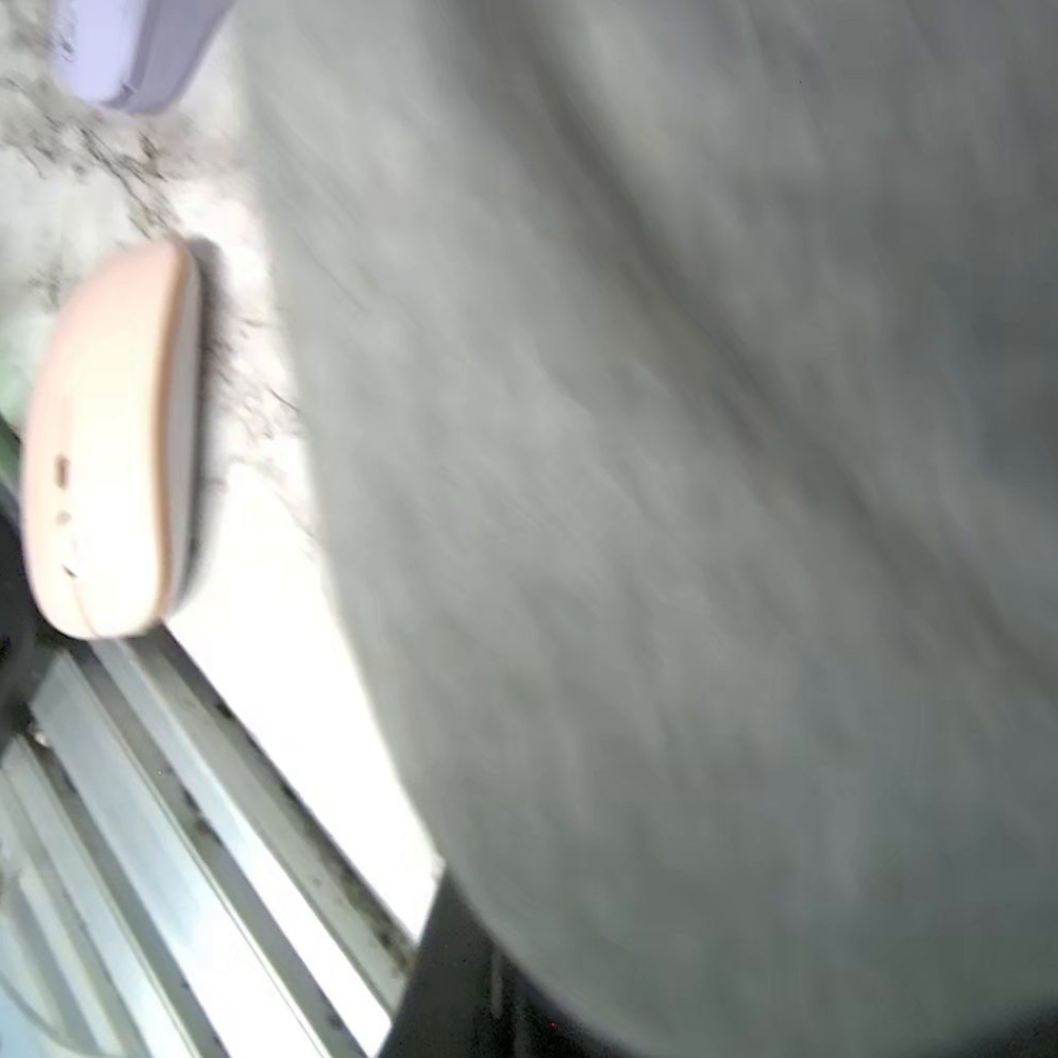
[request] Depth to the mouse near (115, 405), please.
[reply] 20.0 cm
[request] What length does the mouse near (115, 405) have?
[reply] 10.6 cm
